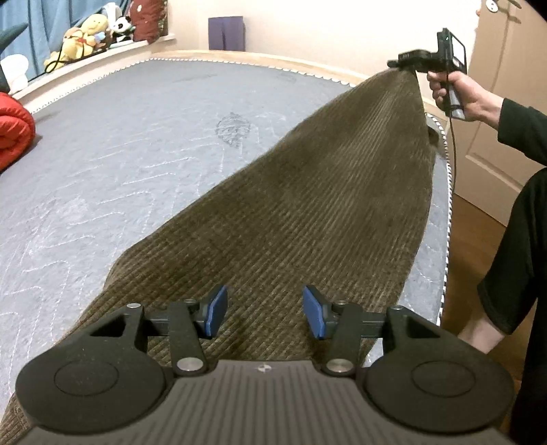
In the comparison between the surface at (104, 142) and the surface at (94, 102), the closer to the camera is the surface at (104, 142).
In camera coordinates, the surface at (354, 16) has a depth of 80.4 cm.
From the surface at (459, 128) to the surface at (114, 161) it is 121.3 cm.
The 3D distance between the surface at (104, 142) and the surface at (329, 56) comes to 106.8 cm.
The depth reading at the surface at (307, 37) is 98.4 cm.
